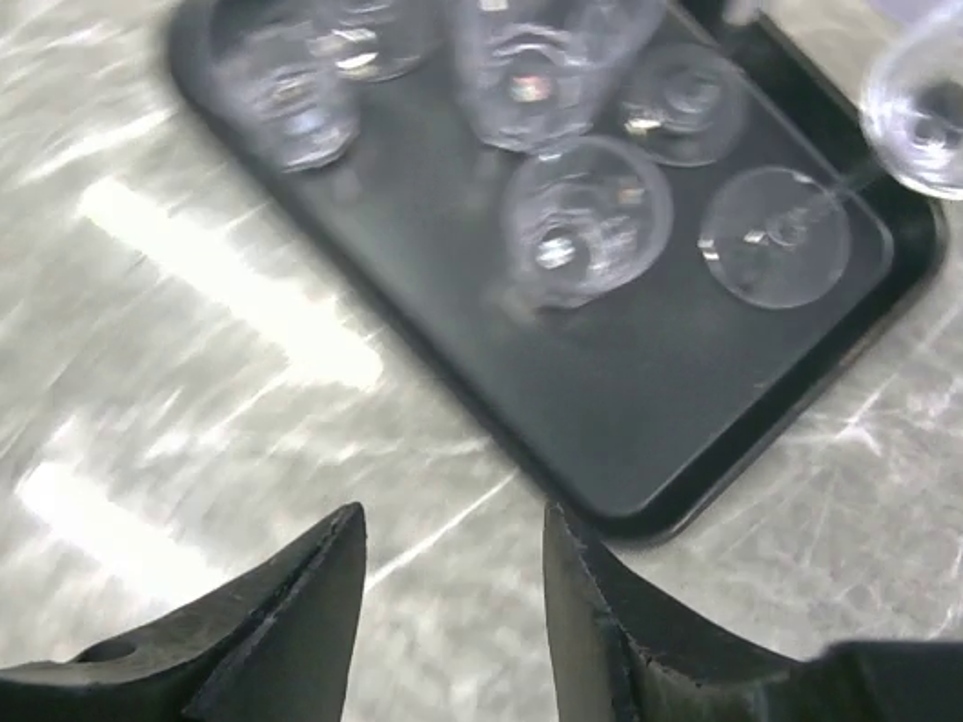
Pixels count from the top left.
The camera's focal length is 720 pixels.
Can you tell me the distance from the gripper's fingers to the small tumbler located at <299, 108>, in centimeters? 28.4cm away.
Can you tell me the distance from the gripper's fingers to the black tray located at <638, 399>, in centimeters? 22.4cm away.
